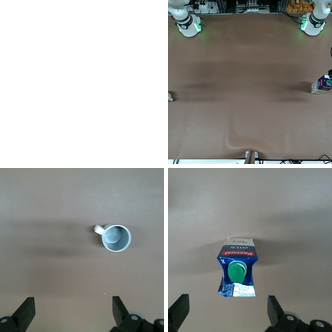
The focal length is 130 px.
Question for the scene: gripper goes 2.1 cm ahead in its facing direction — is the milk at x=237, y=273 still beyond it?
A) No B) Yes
B
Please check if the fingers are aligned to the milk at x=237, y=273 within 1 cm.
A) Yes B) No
B
